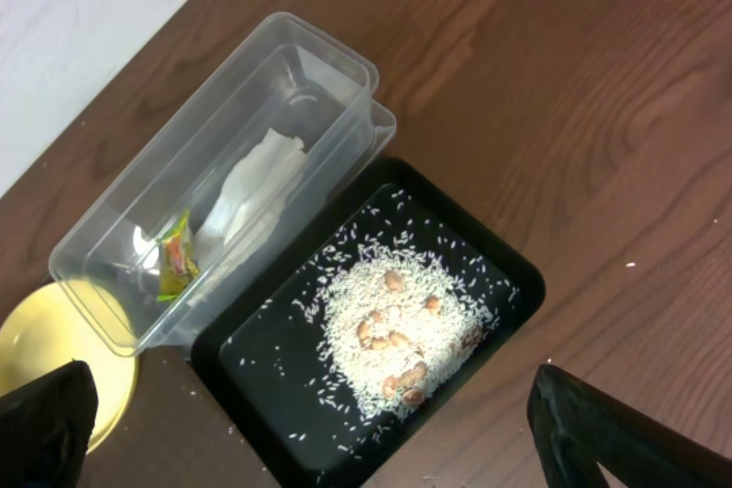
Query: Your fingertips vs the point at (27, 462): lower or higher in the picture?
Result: higher
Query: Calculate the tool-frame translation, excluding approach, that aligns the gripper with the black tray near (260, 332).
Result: left 46 mm / down 188 mm
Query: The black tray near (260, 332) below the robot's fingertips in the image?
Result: no
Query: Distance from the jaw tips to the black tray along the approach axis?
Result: 282 mm
